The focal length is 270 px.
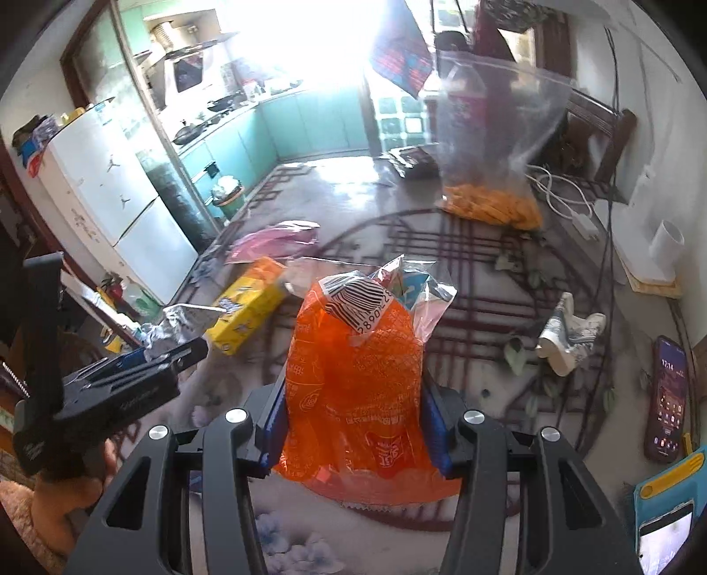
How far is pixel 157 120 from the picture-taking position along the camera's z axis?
1.039 m

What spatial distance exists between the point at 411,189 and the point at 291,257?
250 mm

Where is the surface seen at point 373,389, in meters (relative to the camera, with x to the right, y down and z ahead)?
(0.007, 0.032, 0.092)

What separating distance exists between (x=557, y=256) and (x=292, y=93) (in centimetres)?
267.4

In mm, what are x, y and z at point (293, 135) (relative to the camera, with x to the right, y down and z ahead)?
(-629, -1680, 2396)

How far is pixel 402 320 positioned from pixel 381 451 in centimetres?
5.0

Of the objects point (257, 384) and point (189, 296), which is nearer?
point (257, 384)

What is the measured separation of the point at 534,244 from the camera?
0.333 metres

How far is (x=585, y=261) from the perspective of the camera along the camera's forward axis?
0.968 ft

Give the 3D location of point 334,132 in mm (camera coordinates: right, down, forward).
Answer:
(-194, -1614, 2299)

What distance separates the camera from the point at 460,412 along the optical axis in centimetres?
8.1

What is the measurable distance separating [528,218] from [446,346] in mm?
243

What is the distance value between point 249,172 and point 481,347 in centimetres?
264.0

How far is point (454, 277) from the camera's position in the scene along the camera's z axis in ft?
1.074

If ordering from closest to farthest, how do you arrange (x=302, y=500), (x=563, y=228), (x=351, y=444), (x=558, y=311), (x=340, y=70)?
1. (x=351, y=444)
2. (x=302, y=500)
3. (x=558, y=311)
4. (x=563, y=228)
5. (x=340, y=70)

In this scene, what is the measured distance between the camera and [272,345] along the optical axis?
1.046 ft

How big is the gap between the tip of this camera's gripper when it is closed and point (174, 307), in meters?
0.158

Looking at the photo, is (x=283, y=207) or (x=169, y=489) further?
(x=283, y=207)

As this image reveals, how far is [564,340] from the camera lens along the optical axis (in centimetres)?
20.1

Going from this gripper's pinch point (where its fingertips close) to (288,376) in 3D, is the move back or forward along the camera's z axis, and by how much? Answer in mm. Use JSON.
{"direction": "back", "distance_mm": 34}

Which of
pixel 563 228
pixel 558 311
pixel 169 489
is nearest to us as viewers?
pixel 169 489

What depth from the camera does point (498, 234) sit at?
359mm

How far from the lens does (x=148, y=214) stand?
52.49 inches

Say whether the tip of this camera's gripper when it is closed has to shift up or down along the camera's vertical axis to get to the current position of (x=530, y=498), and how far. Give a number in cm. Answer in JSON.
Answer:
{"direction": "down", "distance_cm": 2.0}

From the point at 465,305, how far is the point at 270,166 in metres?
2.864

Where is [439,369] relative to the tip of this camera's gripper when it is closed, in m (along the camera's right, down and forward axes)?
(0.086, 0.036, 0.131)

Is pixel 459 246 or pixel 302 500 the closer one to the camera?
pixel 302 500
